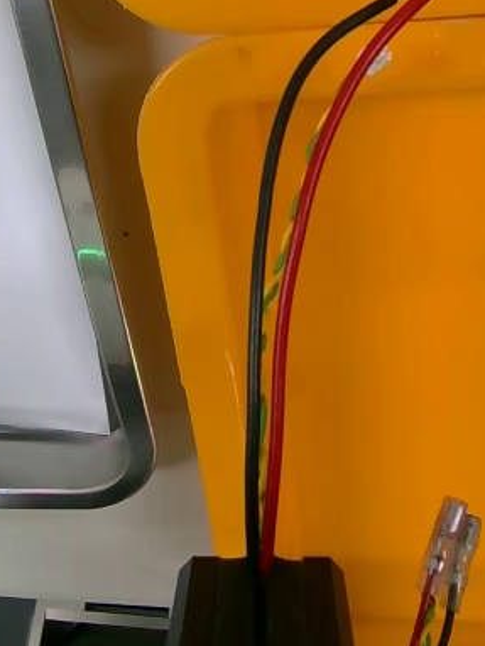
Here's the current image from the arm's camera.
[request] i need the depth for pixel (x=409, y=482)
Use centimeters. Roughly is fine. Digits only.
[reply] 29
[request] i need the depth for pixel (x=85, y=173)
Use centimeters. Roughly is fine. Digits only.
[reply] 20
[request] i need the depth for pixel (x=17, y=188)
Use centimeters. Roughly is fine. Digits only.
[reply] 24
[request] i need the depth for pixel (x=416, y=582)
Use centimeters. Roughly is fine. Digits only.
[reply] 32
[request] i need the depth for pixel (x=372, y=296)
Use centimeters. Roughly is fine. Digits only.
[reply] 24
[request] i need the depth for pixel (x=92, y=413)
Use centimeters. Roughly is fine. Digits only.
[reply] 29
